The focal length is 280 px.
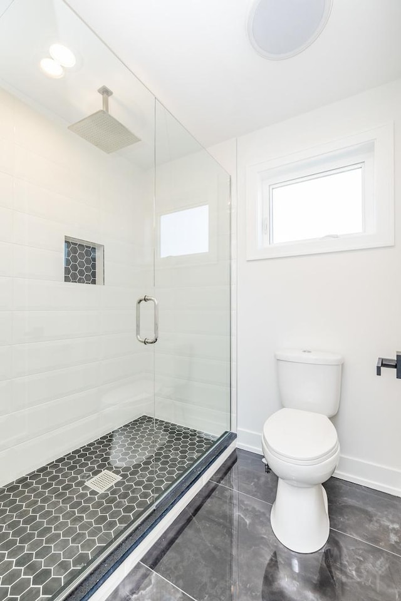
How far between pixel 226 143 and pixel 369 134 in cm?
98

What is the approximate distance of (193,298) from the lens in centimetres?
193

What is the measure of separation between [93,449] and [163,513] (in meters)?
0.84

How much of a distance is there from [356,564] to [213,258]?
172 centimetres

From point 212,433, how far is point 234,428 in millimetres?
202

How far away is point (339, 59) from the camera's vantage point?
143 centimetres

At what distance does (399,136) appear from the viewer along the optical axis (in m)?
1.54

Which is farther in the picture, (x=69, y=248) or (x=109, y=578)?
(x=69, y=248)

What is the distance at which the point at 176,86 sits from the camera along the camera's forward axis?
1606 mm

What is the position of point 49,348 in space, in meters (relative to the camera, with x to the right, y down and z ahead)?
(-0.97, 0.31, 1.78)

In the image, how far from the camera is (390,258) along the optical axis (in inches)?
61.6

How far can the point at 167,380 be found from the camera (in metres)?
1.89

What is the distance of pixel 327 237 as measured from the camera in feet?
5.77

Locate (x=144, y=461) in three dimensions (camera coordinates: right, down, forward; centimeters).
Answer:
(-35, 101, 173)

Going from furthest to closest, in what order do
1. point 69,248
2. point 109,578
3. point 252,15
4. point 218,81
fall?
point 69,248
point 218,81
point 252,15
point 109,578

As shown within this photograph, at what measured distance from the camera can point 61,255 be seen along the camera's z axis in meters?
1.85

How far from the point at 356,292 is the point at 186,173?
1346mm

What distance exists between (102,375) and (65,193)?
1326 millimetres

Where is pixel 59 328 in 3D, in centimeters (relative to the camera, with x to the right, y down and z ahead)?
(-94, 19, 183)

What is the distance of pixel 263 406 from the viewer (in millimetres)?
1958

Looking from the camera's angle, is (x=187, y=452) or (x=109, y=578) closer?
(x=109, y=578)

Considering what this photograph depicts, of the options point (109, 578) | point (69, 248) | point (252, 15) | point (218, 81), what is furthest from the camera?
point (69, 248)
